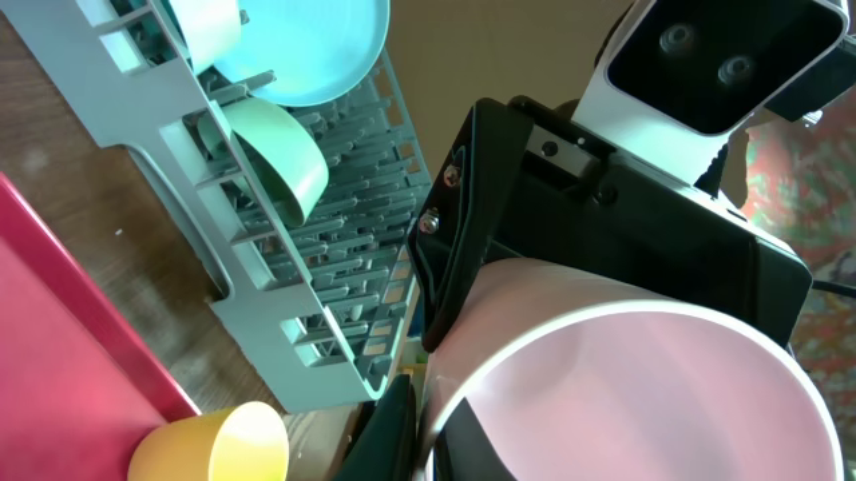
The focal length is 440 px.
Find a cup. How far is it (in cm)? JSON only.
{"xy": [194, 456], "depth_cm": 26.7}
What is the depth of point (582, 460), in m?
0.11
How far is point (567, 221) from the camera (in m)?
0.14
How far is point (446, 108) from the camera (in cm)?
81.4
